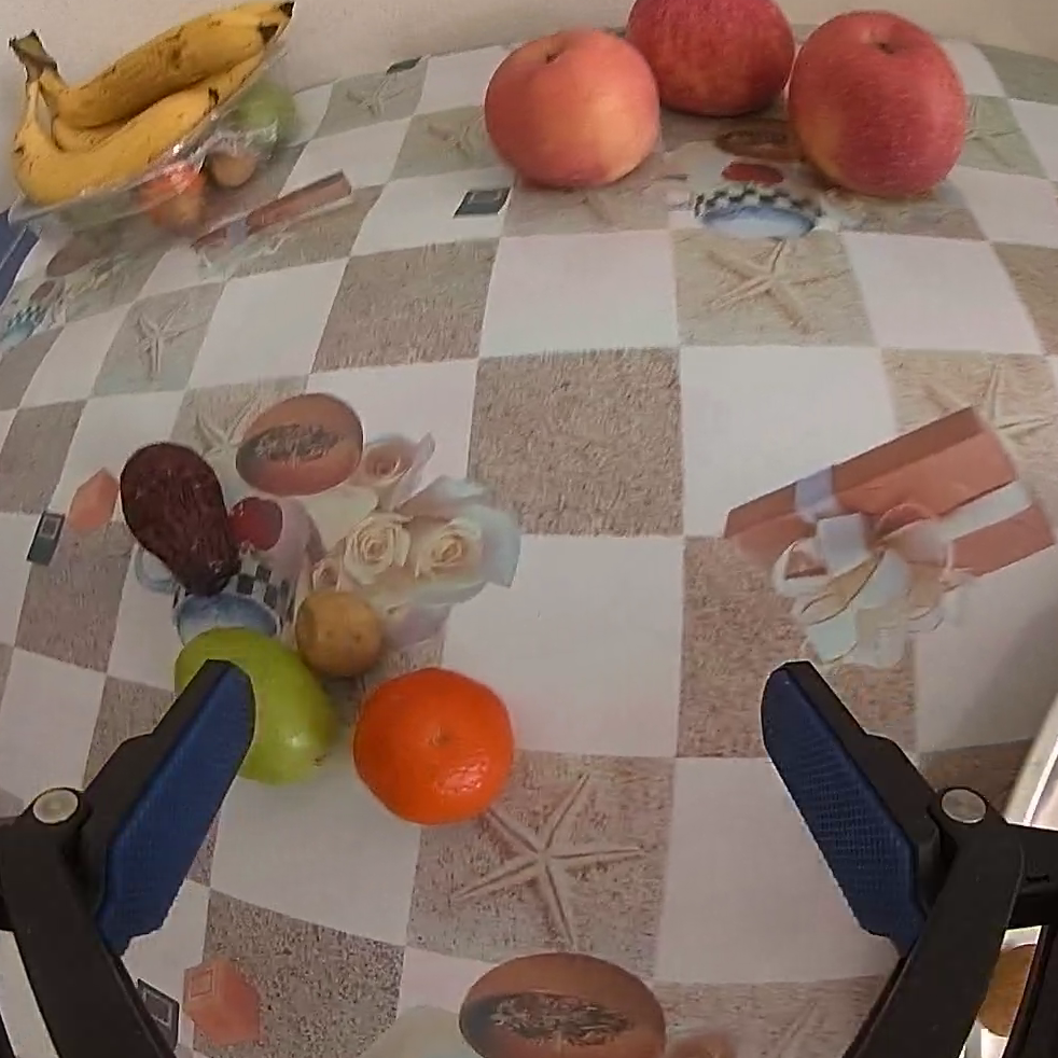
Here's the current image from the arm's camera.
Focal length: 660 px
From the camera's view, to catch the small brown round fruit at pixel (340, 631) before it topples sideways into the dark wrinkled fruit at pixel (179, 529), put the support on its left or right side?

left

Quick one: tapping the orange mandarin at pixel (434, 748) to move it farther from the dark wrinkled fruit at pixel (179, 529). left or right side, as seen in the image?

left

